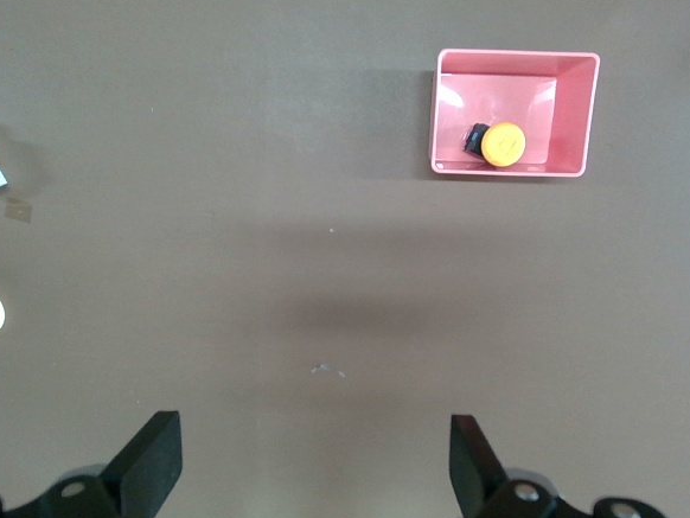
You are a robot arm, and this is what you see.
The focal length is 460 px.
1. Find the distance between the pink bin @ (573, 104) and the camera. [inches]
roughly 17.2 in
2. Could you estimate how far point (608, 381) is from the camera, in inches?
roughly 21.5 in
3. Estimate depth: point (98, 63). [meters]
roughly 0.480 m
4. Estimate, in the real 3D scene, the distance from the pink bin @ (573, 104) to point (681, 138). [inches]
roughly 5.8 in
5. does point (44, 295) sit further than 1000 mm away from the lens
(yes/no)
no
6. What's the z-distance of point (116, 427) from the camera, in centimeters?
roughly 57.8 cm
